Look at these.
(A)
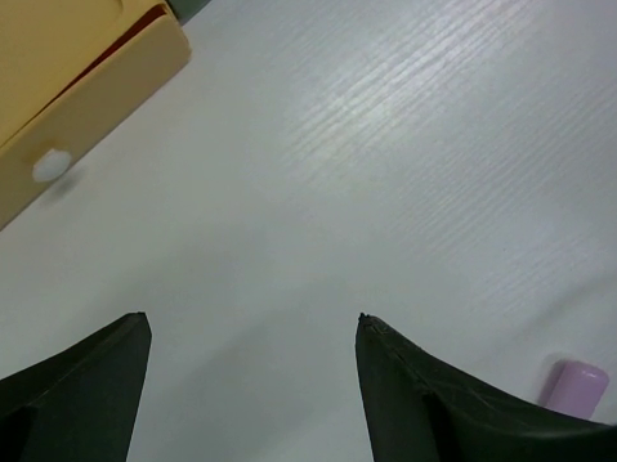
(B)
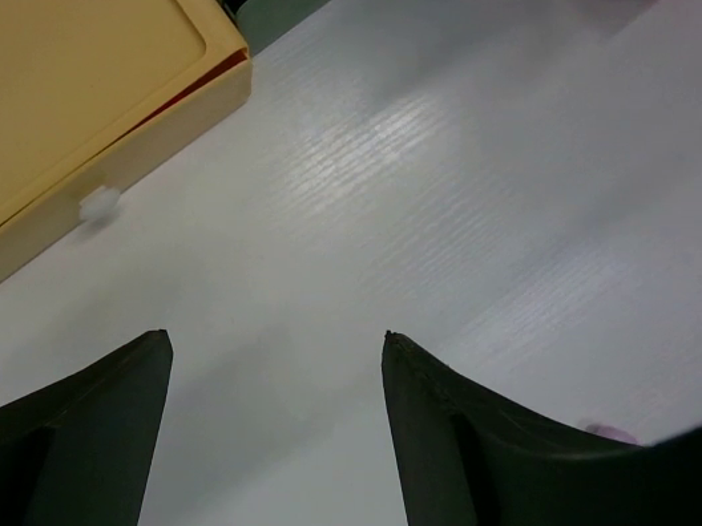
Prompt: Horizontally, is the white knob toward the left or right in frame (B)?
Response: Left.

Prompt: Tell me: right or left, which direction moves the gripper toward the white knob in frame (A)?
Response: Left.

